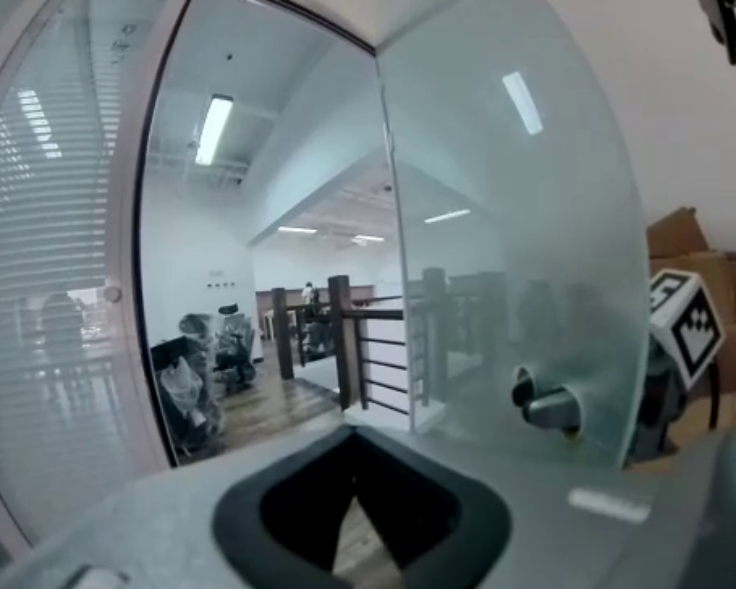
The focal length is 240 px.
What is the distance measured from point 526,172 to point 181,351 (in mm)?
1913

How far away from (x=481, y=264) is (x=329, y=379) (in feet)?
7.98

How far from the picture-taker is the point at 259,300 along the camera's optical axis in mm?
3860

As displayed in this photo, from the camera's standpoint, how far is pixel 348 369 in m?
1.94

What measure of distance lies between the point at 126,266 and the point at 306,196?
2.10 metres

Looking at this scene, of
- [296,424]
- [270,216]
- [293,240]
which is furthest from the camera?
[293,240]

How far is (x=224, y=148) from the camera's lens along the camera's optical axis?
9.067 ft

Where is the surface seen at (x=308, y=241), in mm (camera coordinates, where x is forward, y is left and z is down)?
(3918, 980, -884)

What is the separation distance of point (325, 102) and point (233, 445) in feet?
9.69

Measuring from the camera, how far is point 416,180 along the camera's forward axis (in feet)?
3.13

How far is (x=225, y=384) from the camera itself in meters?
2.42

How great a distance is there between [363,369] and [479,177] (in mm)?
1506

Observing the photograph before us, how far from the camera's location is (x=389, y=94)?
92.1 centimetres

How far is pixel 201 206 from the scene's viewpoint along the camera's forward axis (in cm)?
311.0

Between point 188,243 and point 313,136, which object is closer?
point 313,136

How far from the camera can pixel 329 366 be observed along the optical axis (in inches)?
123.43

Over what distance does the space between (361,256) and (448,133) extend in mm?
3302

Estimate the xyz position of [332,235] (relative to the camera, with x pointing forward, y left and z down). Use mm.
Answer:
(4082, 596, -1018)

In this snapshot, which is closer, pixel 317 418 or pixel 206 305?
pixel 317 418

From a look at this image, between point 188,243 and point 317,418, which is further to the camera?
point 188,243

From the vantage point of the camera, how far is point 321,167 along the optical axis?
6.582 feet

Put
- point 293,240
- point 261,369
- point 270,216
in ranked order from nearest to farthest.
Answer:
point 270,216 → point 261,369 → point 293,240

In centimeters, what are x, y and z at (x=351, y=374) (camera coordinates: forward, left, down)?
(194.1, 12.6, 66.2)
